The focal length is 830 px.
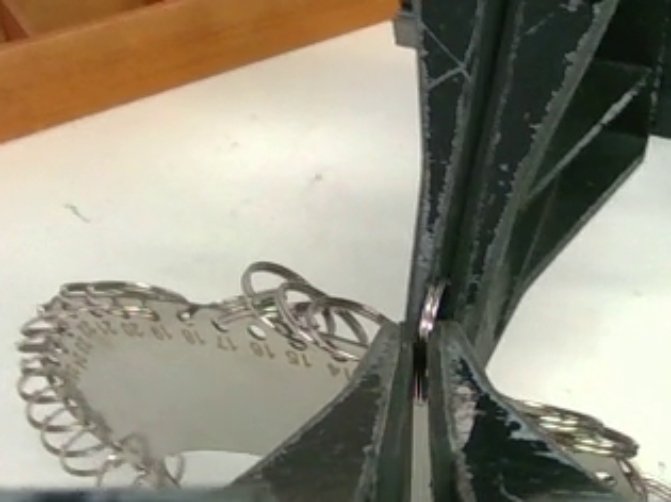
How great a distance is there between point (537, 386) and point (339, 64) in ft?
0.797

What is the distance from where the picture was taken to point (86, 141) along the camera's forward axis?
434 millimetres

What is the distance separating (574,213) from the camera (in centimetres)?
17.9

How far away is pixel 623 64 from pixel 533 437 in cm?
10.3

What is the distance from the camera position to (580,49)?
0.135m

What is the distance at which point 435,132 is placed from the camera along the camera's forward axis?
147 millimetres

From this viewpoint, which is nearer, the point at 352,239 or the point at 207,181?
the point at 352,239

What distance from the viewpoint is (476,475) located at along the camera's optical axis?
8.0cm

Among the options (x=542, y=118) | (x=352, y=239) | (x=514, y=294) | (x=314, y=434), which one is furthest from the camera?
(x=352, y=239)

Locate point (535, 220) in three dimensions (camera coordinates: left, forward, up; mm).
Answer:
(-42, 171, 6)

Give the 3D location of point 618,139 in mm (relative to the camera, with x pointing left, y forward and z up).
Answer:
(-65, 184, 26)

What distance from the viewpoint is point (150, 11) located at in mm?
430

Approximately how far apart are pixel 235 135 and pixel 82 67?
8.2 centimetres

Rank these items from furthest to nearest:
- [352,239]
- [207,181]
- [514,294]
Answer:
[207,181], [352,239], [514,294]

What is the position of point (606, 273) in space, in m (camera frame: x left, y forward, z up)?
(-0.119, 0.354, -0.010)

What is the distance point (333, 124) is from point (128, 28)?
11.3 cm

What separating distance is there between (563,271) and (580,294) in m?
0.015

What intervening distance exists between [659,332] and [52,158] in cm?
29.7

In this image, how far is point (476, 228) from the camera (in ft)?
0.482

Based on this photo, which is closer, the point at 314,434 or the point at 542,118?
the point at 314,434

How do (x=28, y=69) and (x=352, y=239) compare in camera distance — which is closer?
(x=352, y=239)

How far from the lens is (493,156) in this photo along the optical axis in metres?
0.143

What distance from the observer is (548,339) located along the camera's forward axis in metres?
0.330
